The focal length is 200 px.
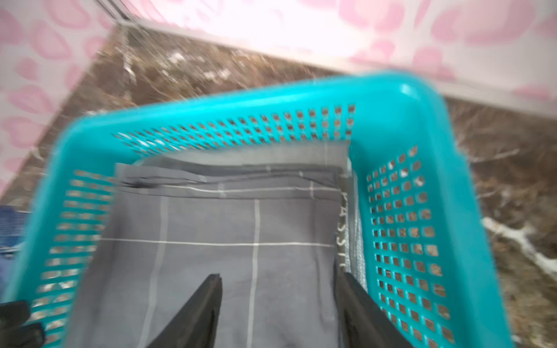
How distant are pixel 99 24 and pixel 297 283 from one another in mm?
648

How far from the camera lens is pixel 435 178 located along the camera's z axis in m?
0.12

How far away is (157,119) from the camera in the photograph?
18.1 cm

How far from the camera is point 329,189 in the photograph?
0.16 m

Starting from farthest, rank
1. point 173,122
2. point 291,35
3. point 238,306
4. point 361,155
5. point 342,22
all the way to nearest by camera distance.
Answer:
1. point 291,35
2. point 342,22
3. point 361,155
4. point 173,122
5. point 238,306

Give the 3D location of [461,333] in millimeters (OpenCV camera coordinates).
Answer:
(96, 77, 101)

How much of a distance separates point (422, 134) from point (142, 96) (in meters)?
0.43

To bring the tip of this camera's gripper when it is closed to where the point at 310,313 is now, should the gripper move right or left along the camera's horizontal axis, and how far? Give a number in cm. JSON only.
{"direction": "right", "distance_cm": 2.3}

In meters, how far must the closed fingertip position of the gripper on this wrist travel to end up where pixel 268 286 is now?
0.06

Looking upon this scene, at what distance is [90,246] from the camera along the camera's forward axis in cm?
20.2

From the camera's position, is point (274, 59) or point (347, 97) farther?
point (274, 59)

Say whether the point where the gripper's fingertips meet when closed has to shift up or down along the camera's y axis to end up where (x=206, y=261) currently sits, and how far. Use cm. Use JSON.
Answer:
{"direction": "down", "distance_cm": 1.9}

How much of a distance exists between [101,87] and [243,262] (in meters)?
0.46

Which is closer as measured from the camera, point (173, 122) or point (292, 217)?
point (292, 217)

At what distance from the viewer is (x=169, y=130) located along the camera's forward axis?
19.4 centimetres

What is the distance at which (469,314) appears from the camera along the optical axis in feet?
0.32

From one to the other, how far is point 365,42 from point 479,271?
265 millimetres

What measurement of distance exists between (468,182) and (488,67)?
0.21 metres

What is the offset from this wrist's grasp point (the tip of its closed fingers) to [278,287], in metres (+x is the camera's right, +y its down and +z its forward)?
(0.001, 0.028, 0.051)

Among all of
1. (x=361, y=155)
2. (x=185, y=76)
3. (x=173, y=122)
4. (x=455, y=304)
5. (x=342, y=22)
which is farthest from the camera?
(x=185, y=76)

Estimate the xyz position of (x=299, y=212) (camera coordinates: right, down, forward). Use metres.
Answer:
(0.019, 0.028, 0.156)

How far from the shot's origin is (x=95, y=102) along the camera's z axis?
384mm

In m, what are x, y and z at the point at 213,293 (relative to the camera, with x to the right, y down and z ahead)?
(-0.027, 0.048, 0.085)

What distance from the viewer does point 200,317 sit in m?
0.07

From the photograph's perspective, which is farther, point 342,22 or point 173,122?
point 342,22

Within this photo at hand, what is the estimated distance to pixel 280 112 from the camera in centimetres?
16.8

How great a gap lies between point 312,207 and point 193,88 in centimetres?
29.2
